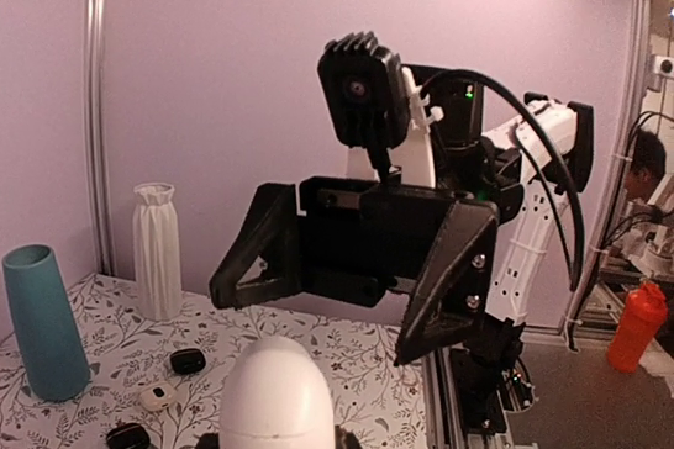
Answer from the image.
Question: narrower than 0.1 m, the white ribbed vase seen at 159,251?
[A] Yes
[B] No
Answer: A

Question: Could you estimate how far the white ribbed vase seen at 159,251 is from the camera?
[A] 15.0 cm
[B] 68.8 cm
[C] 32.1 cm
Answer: B

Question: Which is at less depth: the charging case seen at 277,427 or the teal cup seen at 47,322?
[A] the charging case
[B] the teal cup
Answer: A

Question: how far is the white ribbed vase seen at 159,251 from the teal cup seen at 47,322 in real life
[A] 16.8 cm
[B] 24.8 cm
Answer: B

